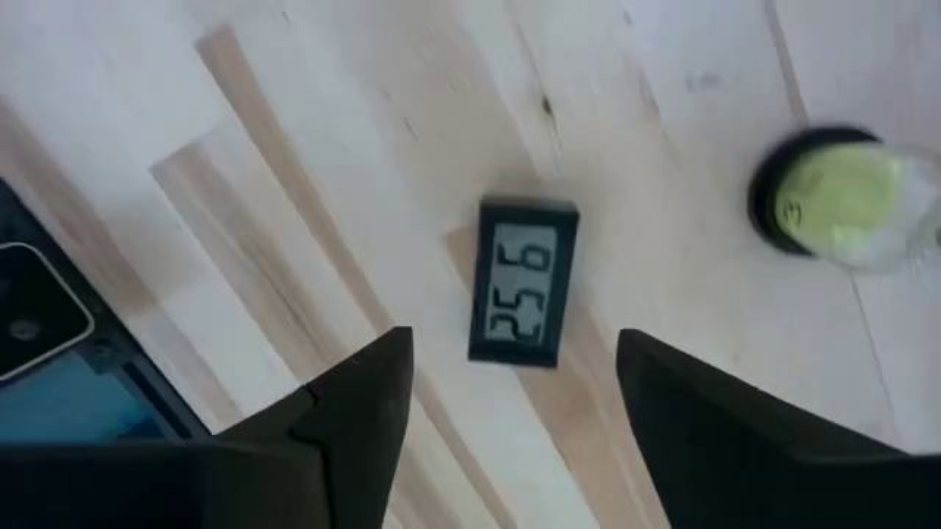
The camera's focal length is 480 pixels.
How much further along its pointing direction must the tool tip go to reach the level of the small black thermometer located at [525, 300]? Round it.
Approximately 7 cm.
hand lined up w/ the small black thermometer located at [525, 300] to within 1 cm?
no
